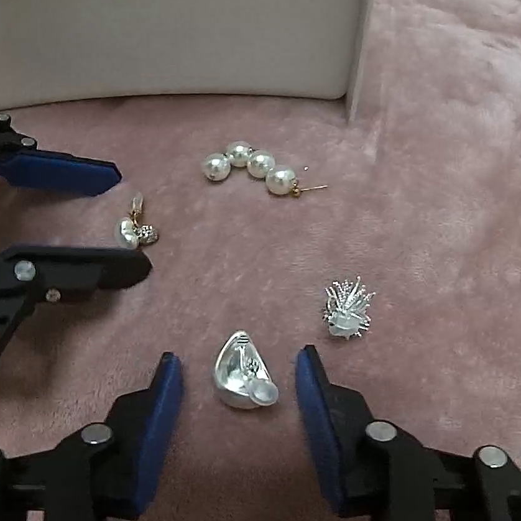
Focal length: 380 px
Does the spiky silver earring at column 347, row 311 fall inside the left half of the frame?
no
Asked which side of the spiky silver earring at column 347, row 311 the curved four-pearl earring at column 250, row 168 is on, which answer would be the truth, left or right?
left
